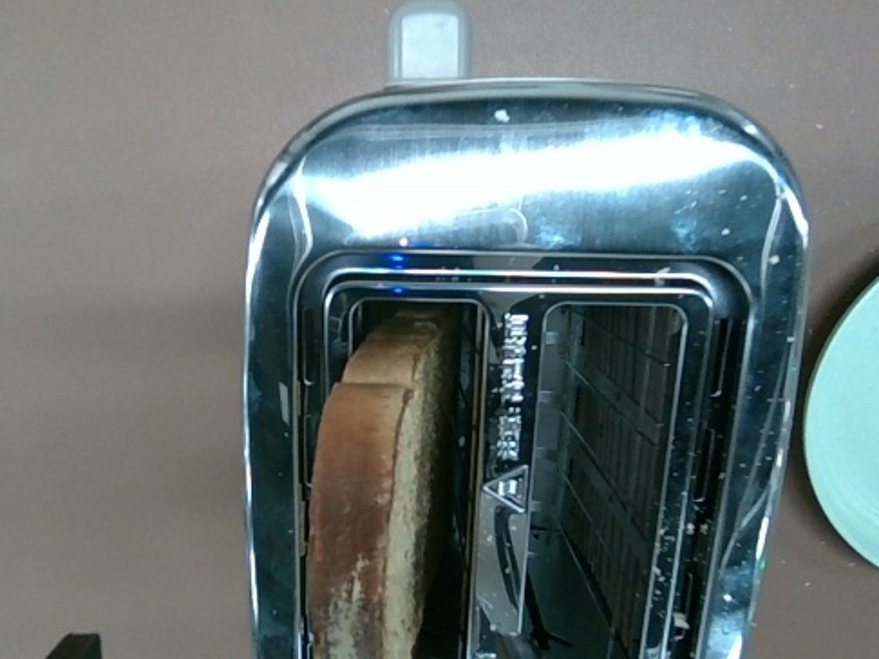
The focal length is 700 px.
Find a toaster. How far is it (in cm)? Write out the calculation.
Location: (610, 232)
Opposite edges: (245, 446), (785, 446)
Apparent span = 785 - 245 = 540 px
True span ≈ 15.0 cm
Distance = focal length · true span / apparent span = 700 · 15.0 / 540 = 19.4 cm
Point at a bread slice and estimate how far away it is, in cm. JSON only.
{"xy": [380, 455], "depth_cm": 15.9}
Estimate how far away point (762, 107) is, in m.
0.33
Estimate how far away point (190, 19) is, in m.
0.34
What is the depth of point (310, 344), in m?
0.19
